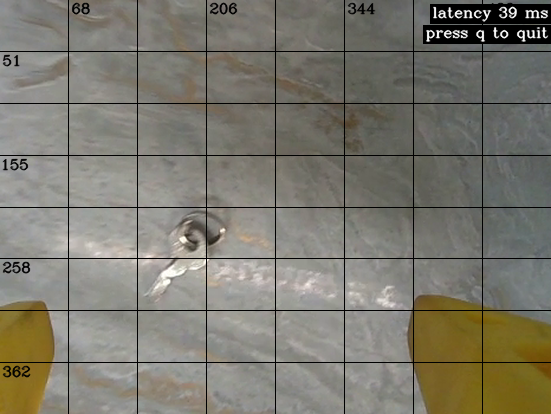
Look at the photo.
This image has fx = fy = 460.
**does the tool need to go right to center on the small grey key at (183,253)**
nope

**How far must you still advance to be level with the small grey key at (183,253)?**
58 mm

